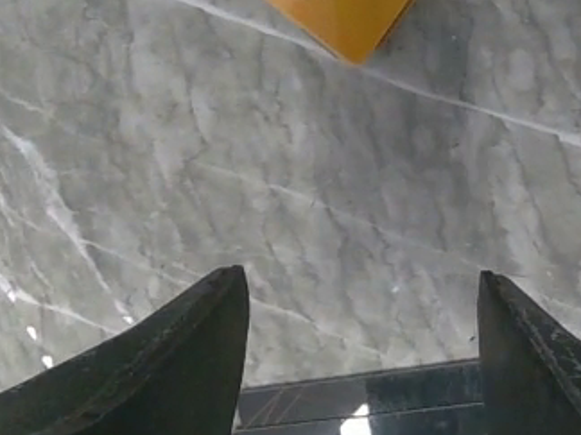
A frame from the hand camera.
Query: From where this photo was taken, how far away is pixel (520, 237)? Reply in plain English.
Result: The camera sees pixel (520, 237) at a depth of 7.7 in.
Query: Camera-wise, pixel (576, 348) or pixel (497, 256), which is closer? Reply in plain English.
Result: Measured from the camera, the closer of pixel (576, 348) and pixel (497, 256) is pixel (576, 348).
Query: distance from camera to pixel (427, 267)? Reply in plain English.
Result: The photo places pixel (427, 267) at a depth of 8.2 in.
Query: depth check: pixel (429, 206) vs pixel (155, 341), which is farther
Reply in plain English.
Result: Of pixel (429, 206) and pixel (155, 341), the one sitting further away is pixel (429, 206).
Query: camera to pixel (104, 122) distance pls
Reply in plain English.
Result: The range from the camera to pixel (104, 122) is 9.3 in.
